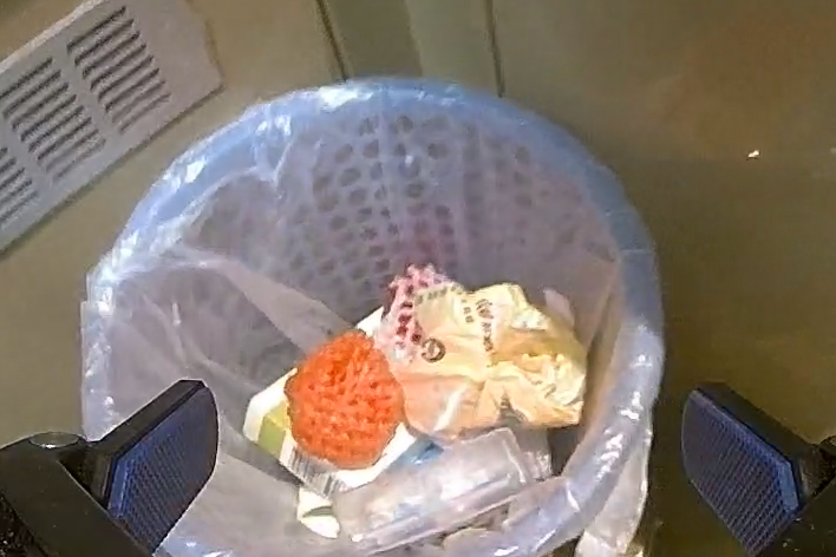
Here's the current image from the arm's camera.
Does the orange knobbly ball stretch wider than 0.9 inches?
Yes
How far does the lined bin at (606,217) sit from the orange knobbly ball at (344,395), in inches? Roughly is fine.
approx 6 inches
